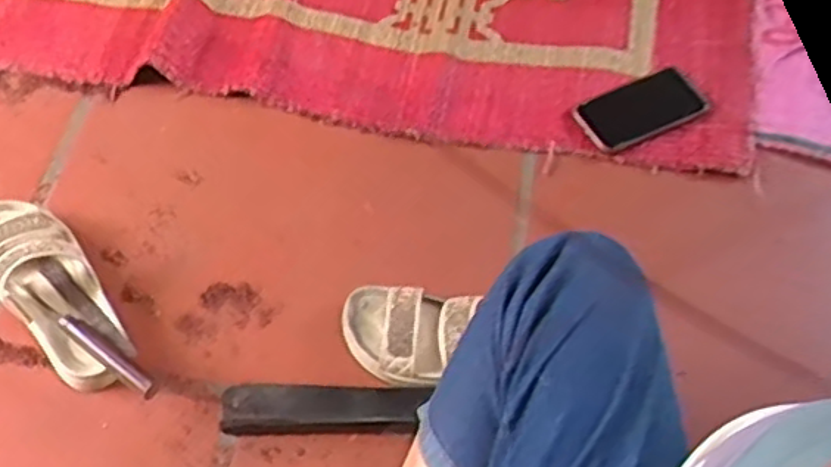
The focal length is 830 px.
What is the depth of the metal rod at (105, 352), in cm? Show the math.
Edge pixels: (61, 316), (152, 391)
Physical size across the line of sight ≈ 10.9 cm
Size in pixels = √((152 − 61)² + (391 − 316)²) = 118 px
Distance = focal length × physical size ÷ size in pixels = 830 × 10.9 ÷ 118 = 76.7 cm
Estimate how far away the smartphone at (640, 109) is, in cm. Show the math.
Edge pixels: (585, 135), (695, 87)
Physical size across the line of sight ≈ 14.1 cm
Size in pixels = √((695 − 585)² + (135 − 87)²) = 120 px
Distance = focal length × physical size ÷ size in pixels = 830 × 14.1 ÷ 120 = 97.5 cm
